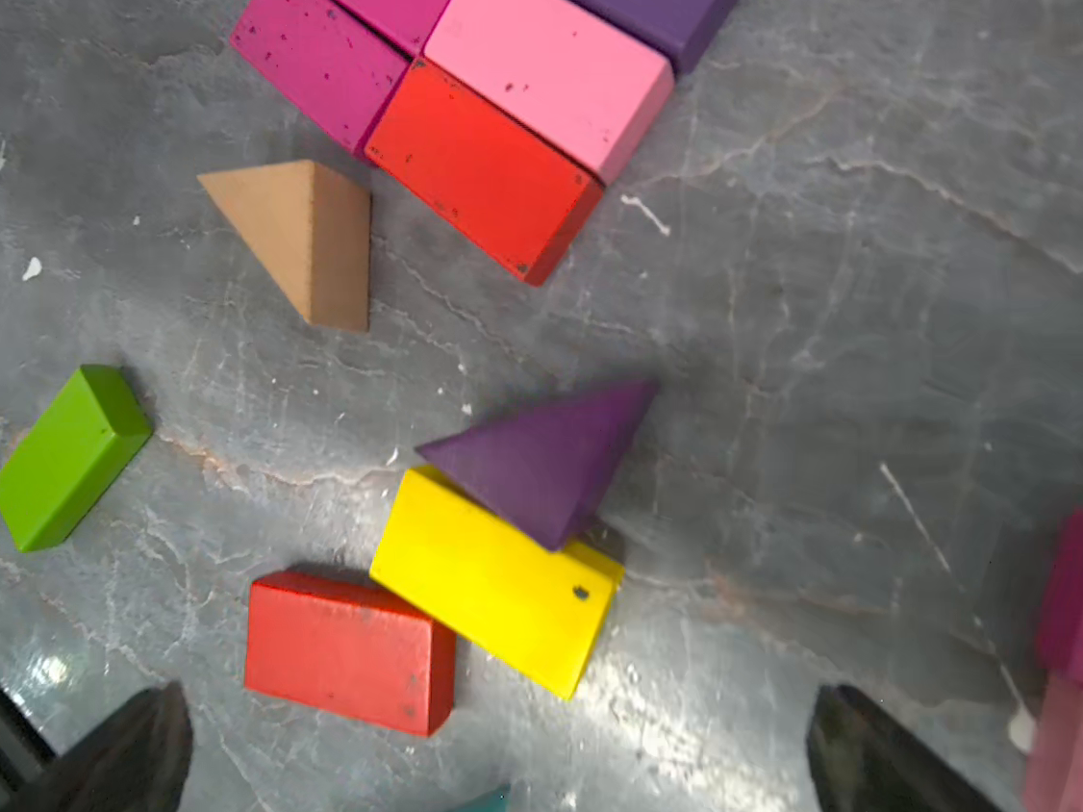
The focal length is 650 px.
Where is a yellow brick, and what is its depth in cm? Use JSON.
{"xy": [464, 567], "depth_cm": 16.3}
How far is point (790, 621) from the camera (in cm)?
15.0
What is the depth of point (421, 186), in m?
0.173
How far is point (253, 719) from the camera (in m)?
0.203
